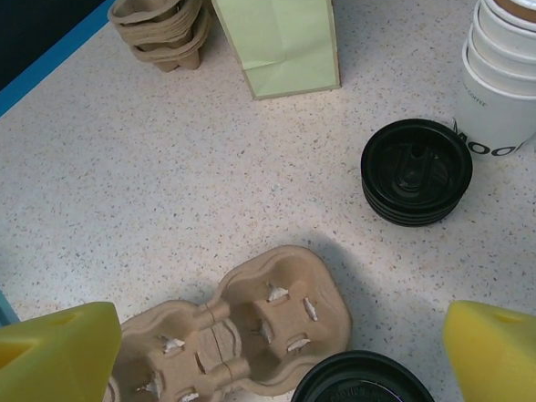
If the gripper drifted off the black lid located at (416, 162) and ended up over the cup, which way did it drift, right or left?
right
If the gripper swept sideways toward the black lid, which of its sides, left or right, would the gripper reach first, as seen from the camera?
left
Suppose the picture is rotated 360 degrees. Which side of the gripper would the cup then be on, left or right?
right
